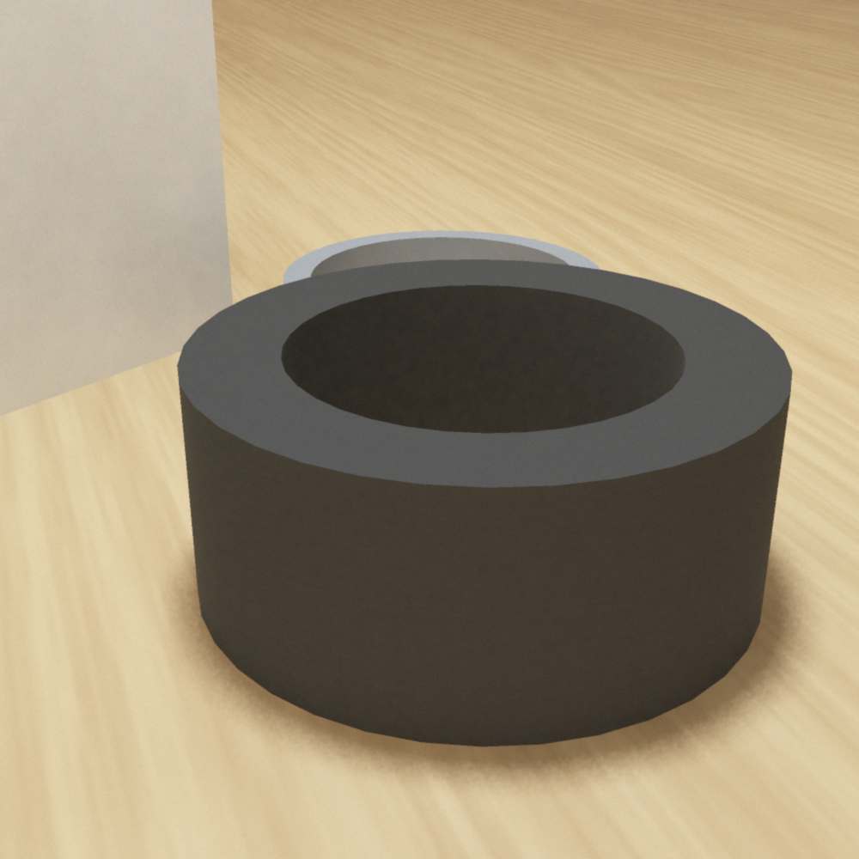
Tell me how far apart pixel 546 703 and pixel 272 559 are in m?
0.050

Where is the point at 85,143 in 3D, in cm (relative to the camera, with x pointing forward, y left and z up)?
(32.1, 8.9, 7.4)

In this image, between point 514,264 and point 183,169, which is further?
point 183,169

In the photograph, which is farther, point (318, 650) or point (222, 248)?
point (222, 248)

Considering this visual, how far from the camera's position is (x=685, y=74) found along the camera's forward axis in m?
0.824

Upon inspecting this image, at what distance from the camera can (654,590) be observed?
0.652 feet

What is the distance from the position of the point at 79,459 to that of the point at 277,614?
0.370 feet

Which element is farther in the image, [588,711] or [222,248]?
[222,248]

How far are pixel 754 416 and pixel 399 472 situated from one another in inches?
2.45

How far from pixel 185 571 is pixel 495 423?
77 mm

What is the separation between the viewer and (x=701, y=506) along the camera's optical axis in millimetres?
198

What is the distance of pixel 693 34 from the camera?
1003 millimetres

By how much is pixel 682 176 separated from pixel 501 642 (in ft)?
1.346

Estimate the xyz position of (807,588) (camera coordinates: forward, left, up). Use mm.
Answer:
(248, -75, -32)

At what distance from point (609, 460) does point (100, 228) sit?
191 millimetres

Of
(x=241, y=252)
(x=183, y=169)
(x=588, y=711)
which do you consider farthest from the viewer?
(x=241, y=252)

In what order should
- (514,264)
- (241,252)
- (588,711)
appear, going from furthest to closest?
(241,252) → (514,264) → (588,711)

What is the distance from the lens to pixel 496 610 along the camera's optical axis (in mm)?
193

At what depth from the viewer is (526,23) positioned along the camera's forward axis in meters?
1.068

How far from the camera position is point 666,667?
208mm

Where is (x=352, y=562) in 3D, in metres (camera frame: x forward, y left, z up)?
(0.195, 0.012, -0.021)

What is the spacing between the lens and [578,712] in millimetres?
204

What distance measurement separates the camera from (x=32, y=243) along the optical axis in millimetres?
317
